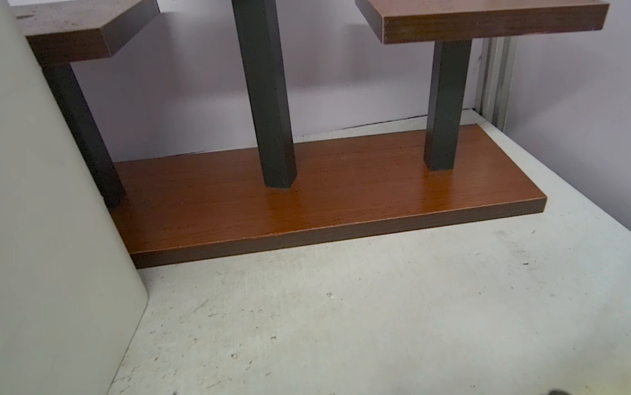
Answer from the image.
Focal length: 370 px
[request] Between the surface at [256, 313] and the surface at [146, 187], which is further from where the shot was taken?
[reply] surface at [146, 187]
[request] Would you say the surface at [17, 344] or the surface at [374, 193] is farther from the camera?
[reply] surface at [374, 193]
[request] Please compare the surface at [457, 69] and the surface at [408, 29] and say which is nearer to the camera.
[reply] surface at [408, 29]
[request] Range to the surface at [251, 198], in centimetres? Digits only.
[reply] 35.1
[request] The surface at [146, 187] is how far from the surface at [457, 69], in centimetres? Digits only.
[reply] 30.9
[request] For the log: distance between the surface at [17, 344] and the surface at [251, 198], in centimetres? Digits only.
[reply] 19.8
